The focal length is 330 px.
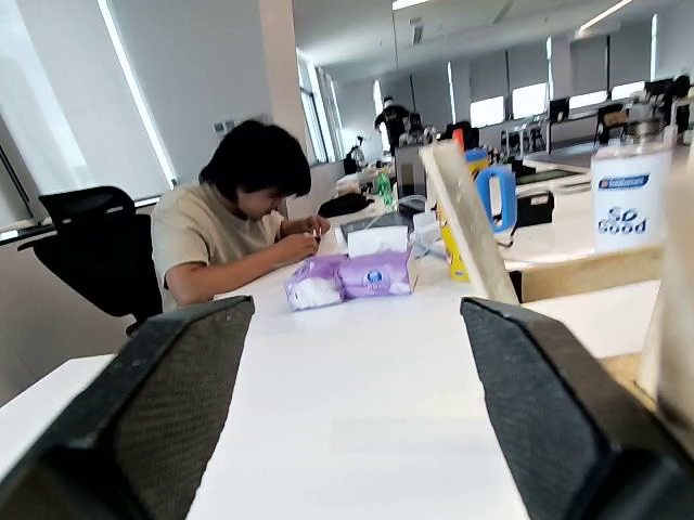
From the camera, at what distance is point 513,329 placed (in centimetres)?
7.0

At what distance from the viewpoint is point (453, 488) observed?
9.10 inches

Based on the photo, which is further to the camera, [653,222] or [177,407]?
[653,222]

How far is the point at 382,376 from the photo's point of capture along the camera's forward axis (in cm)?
36.6

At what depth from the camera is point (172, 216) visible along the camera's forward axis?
2.612ft

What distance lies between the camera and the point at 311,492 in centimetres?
25.3

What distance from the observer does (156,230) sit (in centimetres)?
79.5

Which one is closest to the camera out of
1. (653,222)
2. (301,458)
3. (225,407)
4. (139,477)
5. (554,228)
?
(139,477)

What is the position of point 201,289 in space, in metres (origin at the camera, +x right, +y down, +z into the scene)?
(-0.335, 0.015, 0.722)

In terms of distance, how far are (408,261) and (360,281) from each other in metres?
0.086

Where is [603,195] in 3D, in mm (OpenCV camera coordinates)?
(324, -114, 427)

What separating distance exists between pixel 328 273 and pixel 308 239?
325 millimetres

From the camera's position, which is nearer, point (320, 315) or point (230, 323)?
point (230, 323)

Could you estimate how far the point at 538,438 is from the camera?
0.199ft

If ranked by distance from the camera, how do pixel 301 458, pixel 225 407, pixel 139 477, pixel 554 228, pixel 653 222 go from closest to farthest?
1. pixel 139 477
2. pixel 225 407
3. pixel 301 458
4. pixel 653 222
5. pixel 554 228

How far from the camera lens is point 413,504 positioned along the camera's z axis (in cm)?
22.7

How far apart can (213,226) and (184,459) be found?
2.916 feet

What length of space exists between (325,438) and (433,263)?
0.447m

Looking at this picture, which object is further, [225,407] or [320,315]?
[320,315]

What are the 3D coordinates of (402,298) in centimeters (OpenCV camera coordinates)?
(8.1, 2.6, 53.9)

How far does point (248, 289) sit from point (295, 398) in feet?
1.444

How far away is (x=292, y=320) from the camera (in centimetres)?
54.7

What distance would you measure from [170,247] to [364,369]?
1.994 feet
